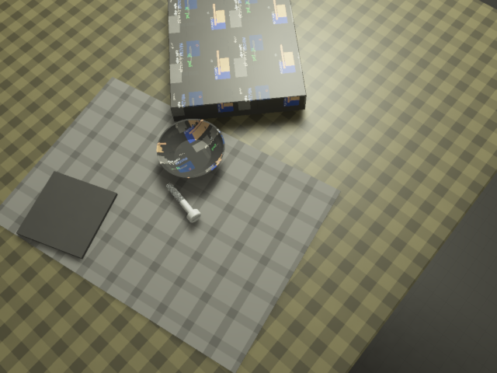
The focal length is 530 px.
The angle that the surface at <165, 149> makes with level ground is 47°.
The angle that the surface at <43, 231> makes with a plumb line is 90°.
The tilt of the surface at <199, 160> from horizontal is 0°.
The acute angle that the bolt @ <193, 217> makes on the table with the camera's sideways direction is 52°.
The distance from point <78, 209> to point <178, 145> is 13.9 centimetres.
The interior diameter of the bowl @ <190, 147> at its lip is 7.7 centimetres.
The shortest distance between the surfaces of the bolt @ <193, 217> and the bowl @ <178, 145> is 1.1 centimetres.
